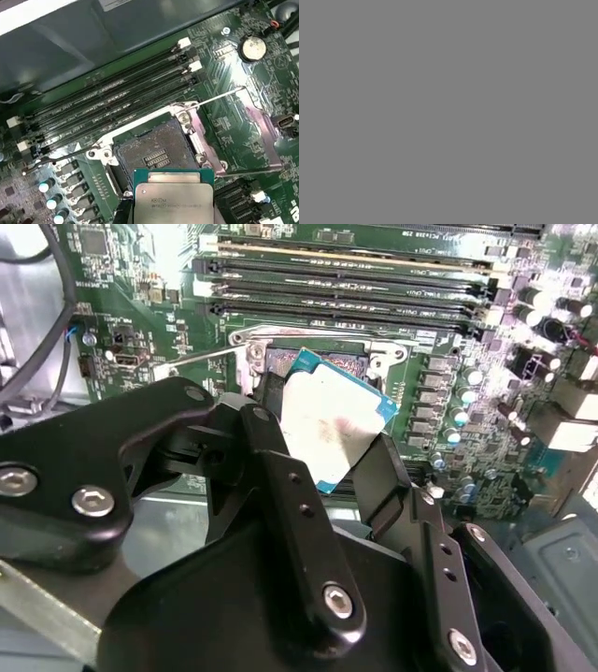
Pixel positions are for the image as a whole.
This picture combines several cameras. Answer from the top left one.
**What is the distance between the camera and the cpu at (174, 212)?**
~153 millimeters

**Give me the direct distance from the surface at (194, 13) to the surface at (92, 120).**
~119 millimeters

**The bare socket at (157, 152) is how far from the camera?**
~233 millimeters

